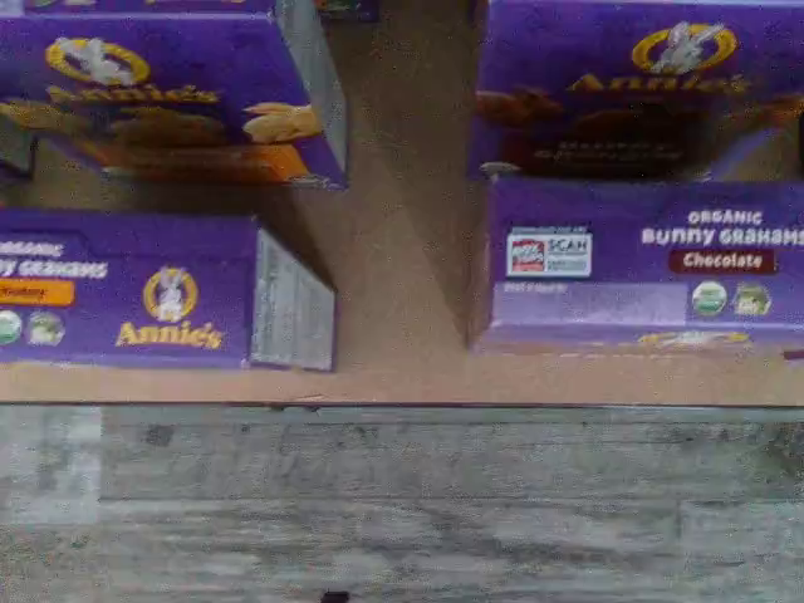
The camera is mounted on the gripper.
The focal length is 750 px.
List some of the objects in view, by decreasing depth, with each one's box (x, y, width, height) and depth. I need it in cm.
purple cracker box: [470, 0, 334, 178]; 29.9 cm
purple cracker box: [0, 0, 347, 188]; 29.5 cm
purple cracker box: [0, 210, 334, 161]; 23.1 cm
purple cracker box: [472, 177, 332, 175]; 22.4 cm

